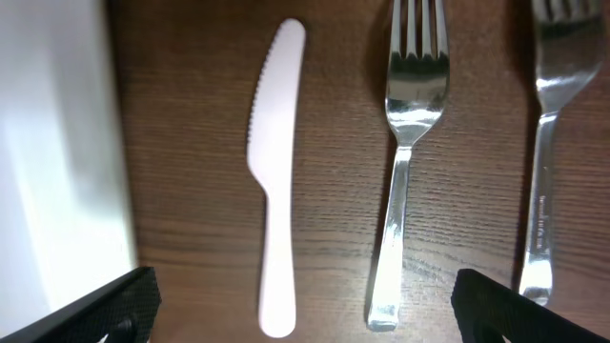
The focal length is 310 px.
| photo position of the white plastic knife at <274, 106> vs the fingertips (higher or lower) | higher |
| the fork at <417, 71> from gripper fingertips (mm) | 98 |
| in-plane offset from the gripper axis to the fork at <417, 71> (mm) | 49 right and 55 up |
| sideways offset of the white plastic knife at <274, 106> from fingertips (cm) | 1.4 left |
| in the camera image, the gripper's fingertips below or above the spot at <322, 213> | below |
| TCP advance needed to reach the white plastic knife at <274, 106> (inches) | 3.1 |
